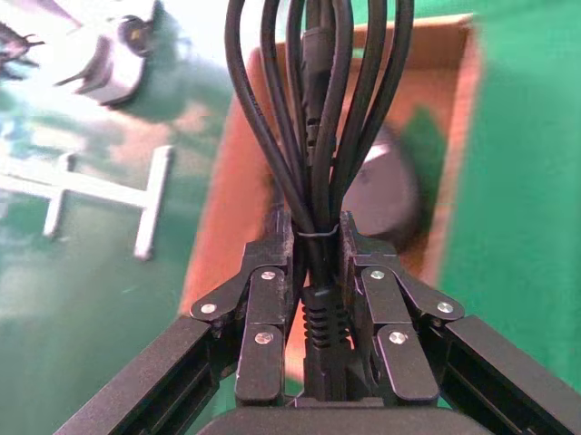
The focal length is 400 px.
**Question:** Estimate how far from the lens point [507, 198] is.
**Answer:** 0.256 meters.

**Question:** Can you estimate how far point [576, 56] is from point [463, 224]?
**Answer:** 0.125 meters.

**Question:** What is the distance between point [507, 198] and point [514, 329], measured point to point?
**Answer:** 0.083 meters.

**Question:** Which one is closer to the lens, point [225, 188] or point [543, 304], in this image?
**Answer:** Point [543, 304].

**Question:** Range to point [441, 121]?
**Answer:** 0.296 meters.

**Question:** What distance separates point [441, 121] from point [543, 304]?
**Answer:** 0.144 meters.

